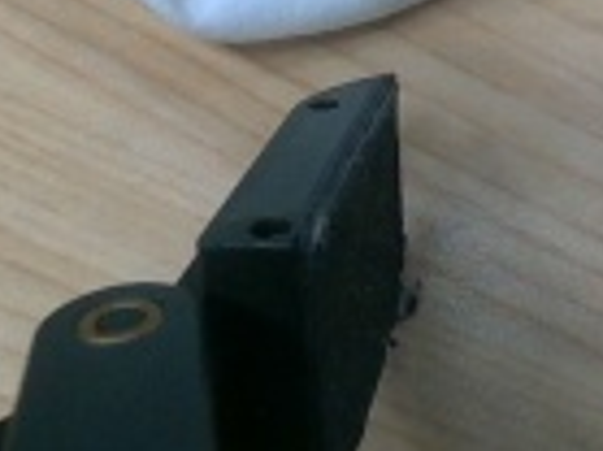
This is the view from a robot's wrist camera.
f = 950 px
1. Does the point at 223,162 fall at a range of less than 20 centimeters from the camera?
yes
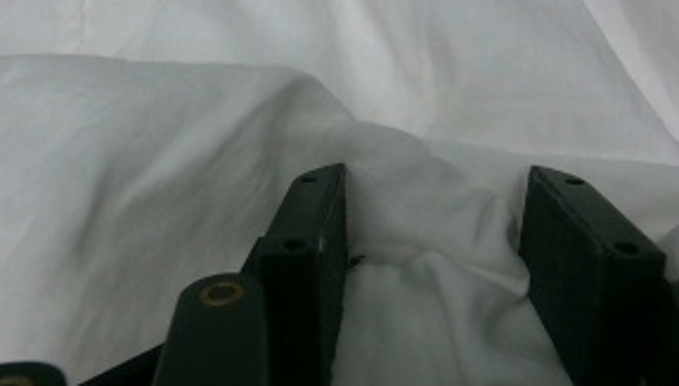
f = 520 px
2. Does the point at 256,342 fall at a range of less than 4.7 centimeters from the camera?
no
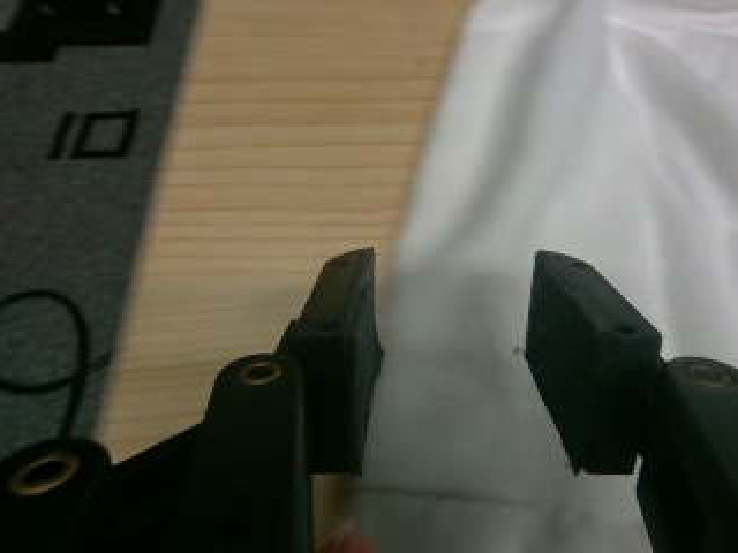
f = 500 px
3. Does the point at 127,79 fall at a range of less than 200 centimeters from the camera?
yes
